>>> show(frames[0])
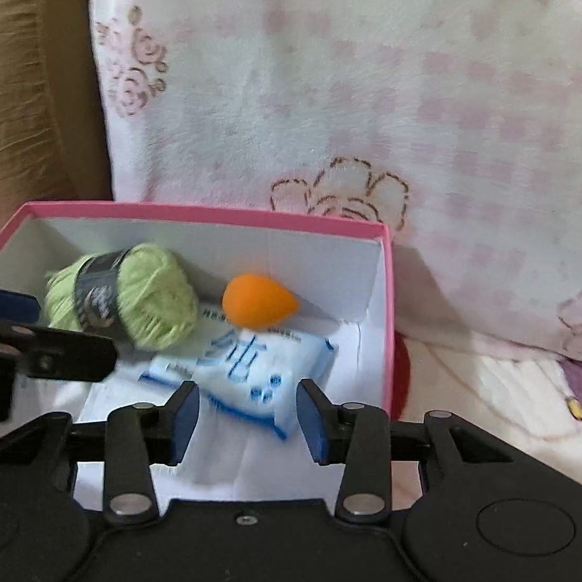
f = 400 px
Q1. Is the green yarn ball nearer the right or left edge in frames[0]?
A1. left

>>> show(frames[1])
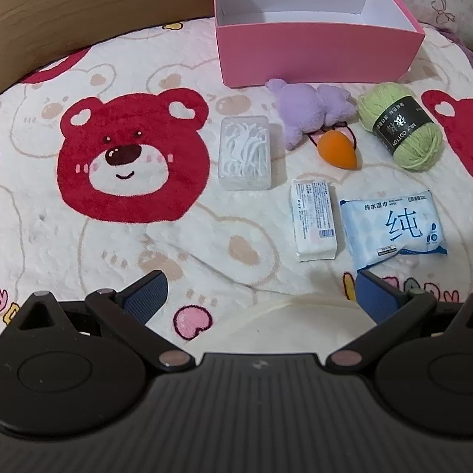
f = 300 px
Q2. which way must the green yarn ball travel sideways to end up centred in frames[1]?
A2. left

